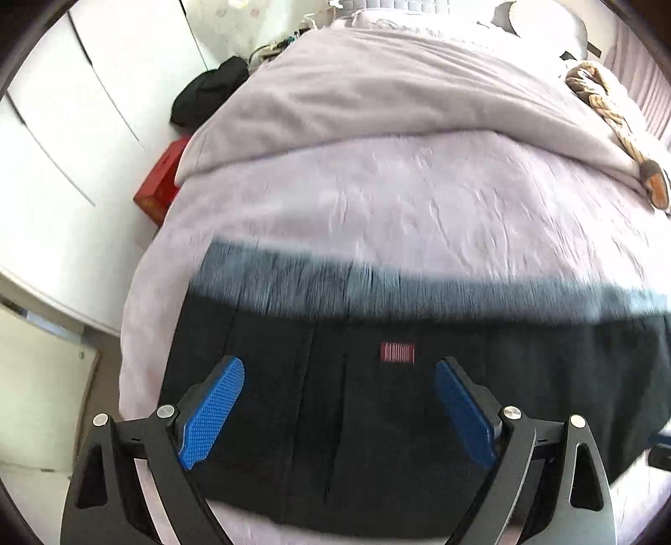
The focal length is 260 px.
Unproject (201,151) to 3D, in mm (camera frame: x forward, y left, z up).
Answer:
(212, 139, 135)

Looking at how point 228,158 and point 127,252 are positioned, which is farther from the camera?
point 127,252

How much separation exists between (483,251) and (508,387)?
0.278ft

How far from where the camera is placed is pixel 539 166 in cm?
17.2

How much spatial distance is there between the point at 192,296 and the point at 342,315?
10.1 cm

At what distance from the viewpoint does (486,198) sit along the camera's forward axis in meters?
0.162

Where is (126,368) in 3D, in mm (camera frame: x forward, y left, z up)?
(140, 162, -64)

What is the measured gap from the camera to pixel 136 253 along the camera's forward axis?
761 millimetres

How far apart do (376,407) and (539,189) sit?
214 mm

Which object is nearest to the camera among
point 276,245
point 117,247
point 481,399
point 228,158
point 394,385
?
point 481,399

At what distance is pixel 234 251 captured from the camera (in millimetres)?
163

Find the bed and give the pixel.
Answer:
(377, 202)

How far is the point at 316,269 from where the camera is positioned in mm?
151

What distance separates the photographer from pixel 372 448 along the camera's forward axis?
0.109m

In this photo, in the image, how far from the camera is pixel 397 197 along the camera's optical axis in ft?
0.553

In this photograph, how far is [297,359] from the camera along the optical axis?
0.133m

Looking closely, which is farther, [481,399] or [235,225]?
[235,225]
